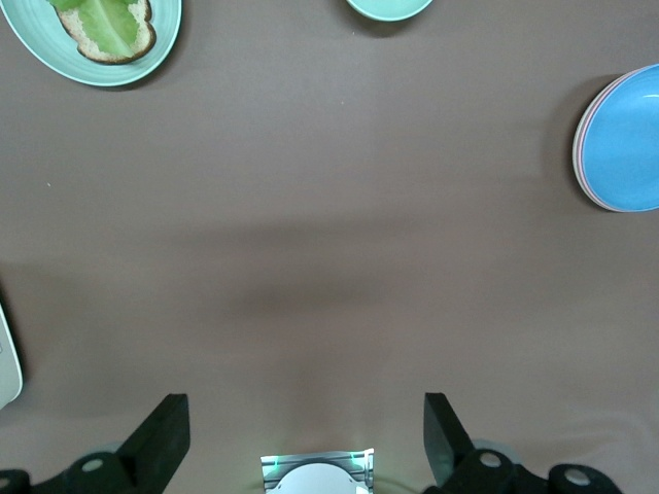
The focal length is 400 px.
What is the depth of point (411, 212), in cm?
57.8
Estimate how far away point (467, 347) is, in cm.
64.9
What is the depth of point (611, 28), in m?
0.528
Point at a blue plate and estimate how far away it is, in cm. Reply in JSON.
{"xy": [616, 144], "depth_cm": 56.5}
